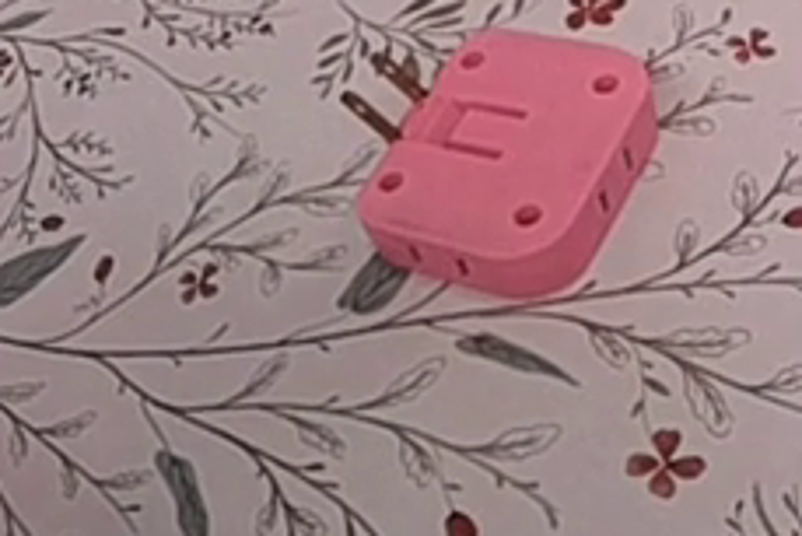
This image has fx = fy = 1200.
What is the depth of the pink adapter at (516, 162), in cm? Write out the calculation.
Physical span ≈ 6.7 cm
Edge pixels: (364, 186), (655, 142)
Span in pixels = √((655 - 364)² + (186 - 142)²) = 294 px
Distance = focal length · physical span / span in pixels = 1200 · 6.7 / 294 = 27.3 cm
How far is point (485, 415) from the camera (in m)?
0.247
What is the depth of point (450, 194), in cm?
25.9
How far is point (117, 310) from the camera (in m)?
0.296
